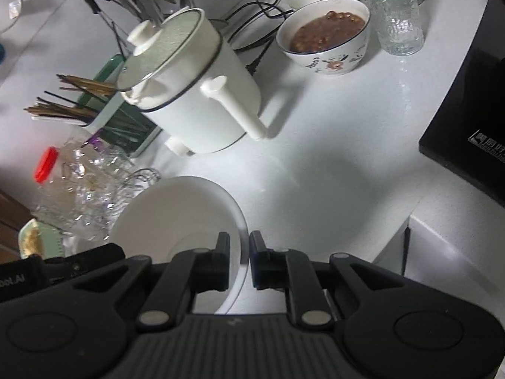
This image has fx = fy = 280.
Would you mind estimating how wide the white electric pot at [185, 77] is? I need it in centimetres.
15.1 cm
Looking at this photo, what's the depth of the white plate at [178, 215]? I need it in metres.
0.185 m
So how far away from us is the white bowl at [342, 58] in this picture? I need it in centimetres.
32.5 cm
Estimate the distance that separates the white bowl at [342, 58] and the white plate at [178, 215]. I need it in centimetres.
28.9 cm
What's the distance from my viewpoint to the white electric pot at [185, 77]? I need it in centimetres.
32.4 cm
